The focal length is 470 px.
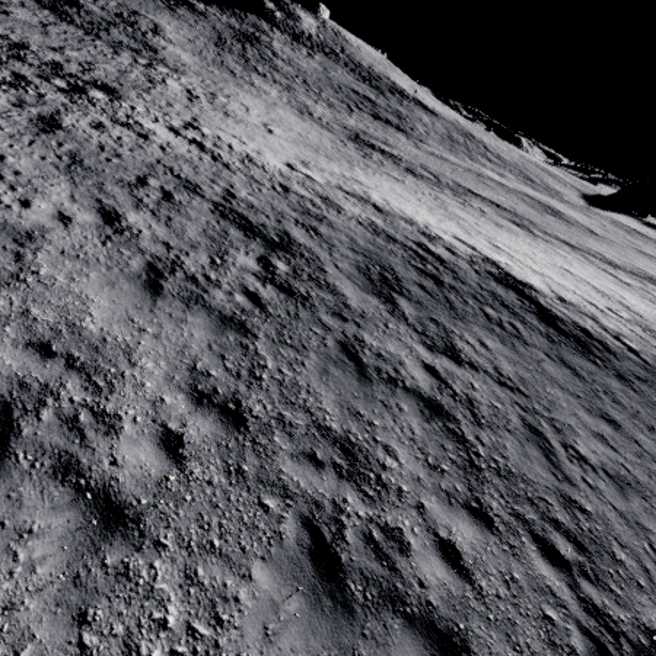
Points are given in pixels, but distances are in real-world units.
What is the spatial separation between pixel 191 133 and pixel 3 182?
10.7 metres

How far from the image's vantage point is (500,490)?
8012 millimetres

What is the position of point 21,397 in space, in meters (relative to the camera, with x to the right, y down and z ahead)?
(-3.85, 0.85, 5.77)

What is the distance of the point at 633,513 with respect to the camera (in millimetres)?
8884

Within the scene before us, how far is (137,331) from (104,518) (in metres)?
3.21

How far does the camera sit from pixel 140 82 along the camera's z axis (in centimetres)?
2398

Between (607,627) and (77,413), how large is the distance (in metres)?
7.75

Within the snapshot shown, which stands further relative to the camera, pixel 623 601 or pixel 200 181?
pixel 200 181

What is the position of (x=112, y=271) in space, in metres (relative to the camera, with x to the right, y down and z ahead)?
(-3.96, -1.05, 8.44)

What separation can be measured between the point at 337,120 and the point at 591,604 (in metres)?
39.8

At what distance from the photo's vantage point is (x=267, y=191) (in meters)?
15.7

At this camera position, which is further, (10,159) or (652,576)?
(10,159)

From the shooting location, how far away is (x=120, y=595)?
4.65 m

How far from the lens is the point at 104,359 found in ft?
22.3

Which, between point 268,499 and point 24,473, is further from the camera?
point 268,499

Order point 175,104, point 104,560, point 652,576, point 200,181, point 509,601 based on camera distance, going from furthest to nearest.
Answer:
point 175,104 → point 200,181 → point 652,576 → point 509,601 → point 104,560

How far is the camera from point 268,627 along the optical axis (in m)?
5.00

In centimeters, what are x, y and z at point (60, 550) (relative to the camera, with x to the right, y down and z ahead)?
(-270, 223, 472)

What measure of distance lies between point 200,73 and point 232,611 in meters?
37.0

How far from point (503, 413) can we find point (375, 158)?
26463 millimetres

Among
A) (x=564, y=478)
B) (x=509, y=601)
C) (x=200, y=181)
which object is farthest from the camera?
(x=200, y=181)

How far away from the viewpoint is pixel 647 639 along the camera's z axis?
22.5ft

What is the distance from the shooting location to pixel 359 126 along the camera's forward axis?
42.3 metres
